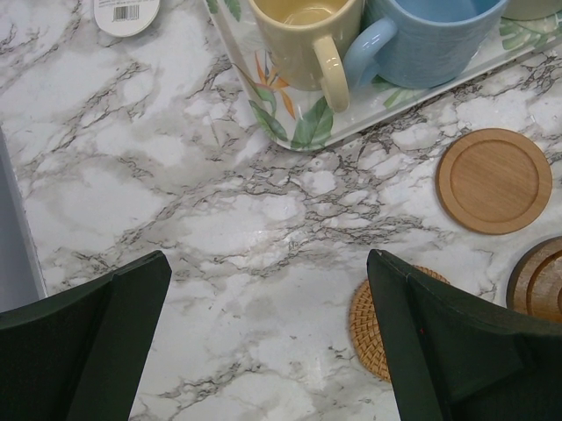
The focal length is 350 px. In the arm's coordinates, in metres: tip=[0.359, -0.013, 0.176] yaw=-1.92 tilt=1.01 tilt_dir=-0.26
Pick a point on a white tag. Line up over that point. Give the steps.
White tag: at (121, 17)
Spot straight below the gripper: (299, 258)
Error right in the image ≈ -0.167 m
Error up in the image ≈ 0.231 m
Image right, in the arm's axes = (cos(yaw), sin(yaw)) = (cos(-1.92), sin(-1.92)) = (-0.342, -0.940)
Image up, in the arm's axes = (-sin(yaw), cos(yaw)) = (0.940, -0.342)
Move = error right * image right + error up * image up = -0.167 * (-0.342, -0.940) + 0.231 * (0.940, -0.342) = (0.274, 0.078) m
Target = tip + move = (0.359, -0.013) + (0.274, 0.078) = (0.633, 0.065) m
Distance to move = sqrt(0.274^2 + 0.078^2) = 0.285 m
Lined up before moving (within 0.02 m)? 0.285 >= 0.02, so no
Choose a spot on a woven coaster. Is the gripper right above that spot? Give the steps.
Woven coaster: at (363, 324)
Spot straight below the gripper: (299, 258)
Error right in the image ≈ 0.054 m
Error up in the image ≈ -0.056 m
Image right, in the arm's axes = (cos(yaw), sin(yaw)) = (cos(-1.92), sin(-1.92)) = (-0.342, -0.940)
Image up, in the arm's axes = (-sin(yaw), cos(yaw)) = (0.940, -0.342)
Move = error right * image right + error up * image up = 0.054 * (-0.342, -0.940) + (-0.056) * (0.940, -0.342) = (-0.071, -0.032) m
Target = tip + move = (0.359, -0.013) + (-0.071, -0.032) = (0.288, -0.045) m
Distance to move = sqrt((-0.071)^2 + (-0.032)^2) = 0.078 m
Lined up (within 0.02 m)? 0.078 >= 0.02, so no
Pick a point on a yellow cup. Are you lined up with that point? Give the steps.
Yellow cup: at (307, 34)
Spot straight below the gripper: (299, 258)
Error right in the image ≈ 0.016 m
Error up in the image ≈ 0.146 m
Image right, in the arm's axes = (cos(yaw), sin(yaw)) = (cos(-1.92), sin(-1.92)) = (-0.342, -0.940)
Image up, in the arm's axes = (-sin(yaw), cos(yaw)) = (0.940, -0.342)
Move = error right * image right + error up * image up = 0.016 * (-0.342, -0.940) + 0.146 * (0.940, -0.342) = (0.132, -0.065) m
Target = tip + move = (0.359, -0.013) + (0.132, -0.065) = (0.491, -0.078) m
Distance to move = sqrt(0.132^2 + (-0.065)^2) = 0.147 m
Lined up (within 0.02 m)? 0.147 >= 0.02, so no
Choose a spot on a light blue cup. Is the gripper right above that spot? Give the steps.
Light blue cup: at (420, 43)
Spot straight below the gripper: (299, 258)
Error right in the image ≈ 0.092 m
Error up in the image ≈ 0.147 m
Image right, in the arm's axes = (cos(yaw), sin(yaw)) = (cos(-1.92), sin(-1.92)) = (-0.342, -0.940)
Image up, in the arm's axes = (-sin(yaw), cos(yaw)) = (0.940, -0.342)
Move = error right * image right + error up * image up = 0.092 * (-0.342, -0.940) + 0.147 * (0.940, -0.342) = (0.107, -0.137) m
Target = tip + move = (0.359, -0.013) + (0.107, -0.137) = (0.466, -0.150) m
Distance to move = sqrt(0.107^2 + (-0.137)^2) = 0.174 m
Lined up (within 0.02 m)? 0.174 >= 0.02, so no
